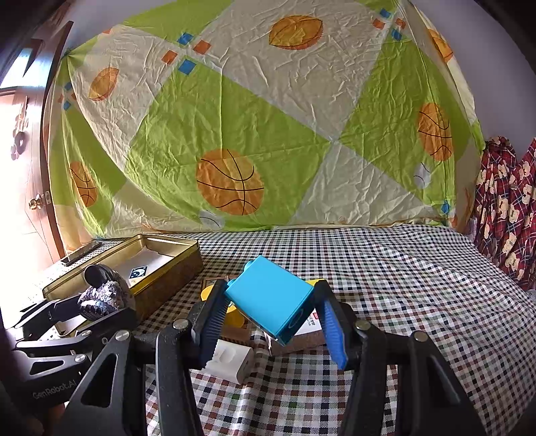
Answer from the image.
Q: From the camera, how far is the light-blue toy brick? (in millimetres) Leave out the unit.
A: 101
Q: In the real world, how wide is the light-blue toy brick? (in millimetres) Leave out the unit.
A: 43
